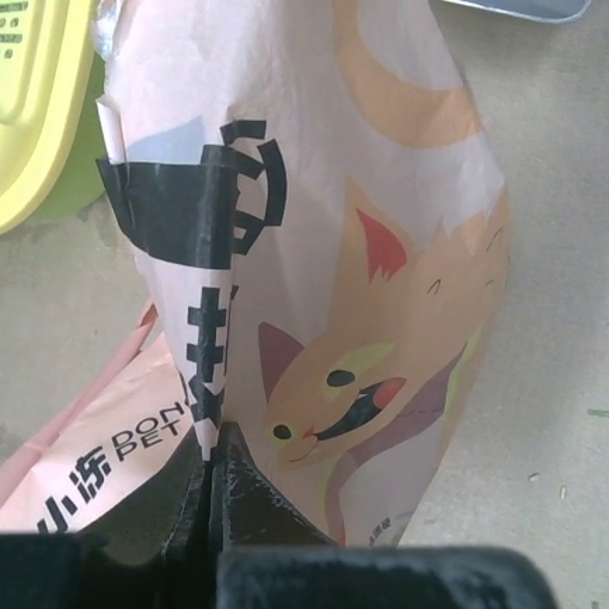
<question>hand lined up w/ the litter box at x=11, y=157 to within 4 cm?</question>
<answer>No</answer>
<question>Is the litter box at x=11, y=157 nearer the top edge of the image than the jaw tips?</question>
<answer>Yes</answer>
